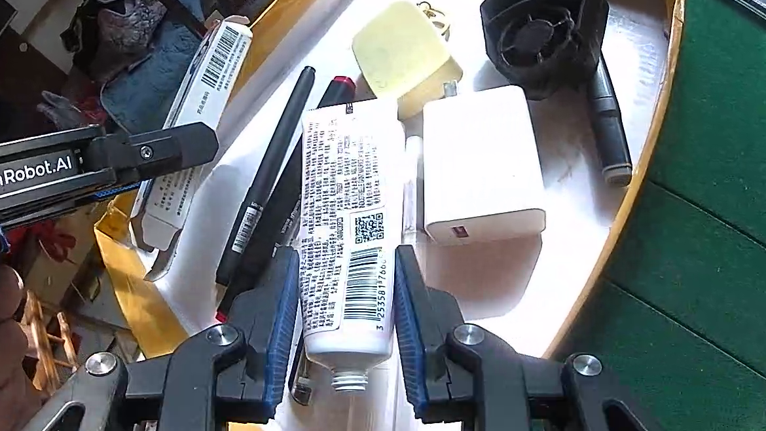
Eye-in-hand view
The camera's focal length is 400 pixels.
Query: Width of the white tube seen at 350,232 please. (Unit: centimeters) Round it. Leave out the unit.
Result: 3
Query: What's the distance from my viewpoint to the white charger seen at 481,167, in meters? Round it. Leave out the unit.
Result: 0.14
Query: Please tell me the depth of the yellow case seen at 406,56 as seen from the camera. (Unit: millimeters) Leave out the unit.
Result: 194
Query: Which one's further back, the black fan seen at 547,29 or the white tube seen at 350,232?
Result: black fan
